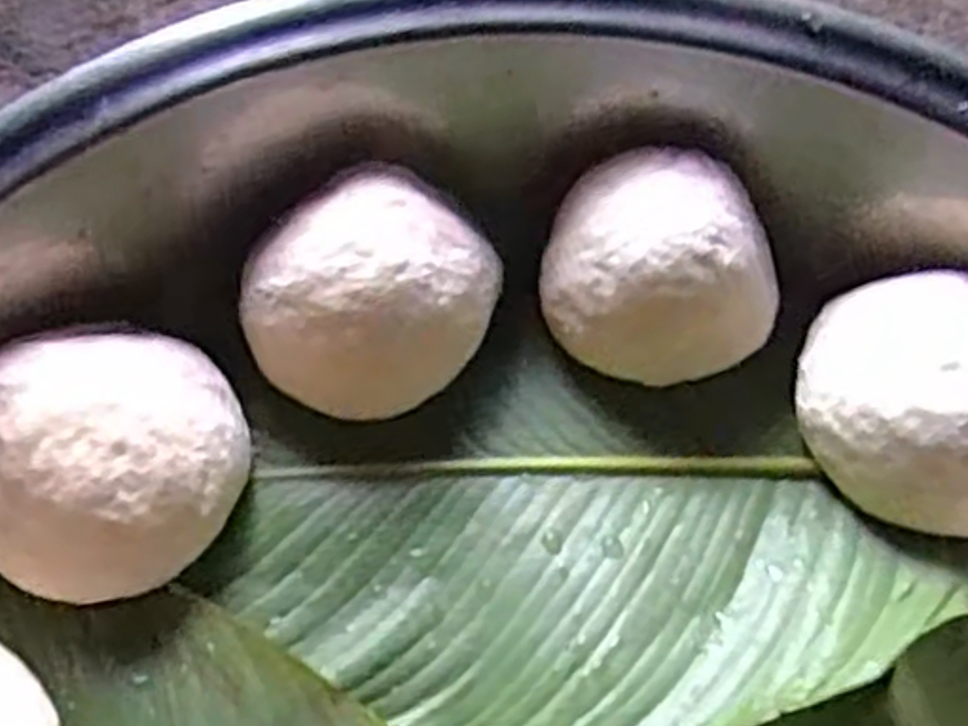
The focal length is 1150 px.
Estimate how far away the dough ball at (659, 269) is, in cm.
45.2
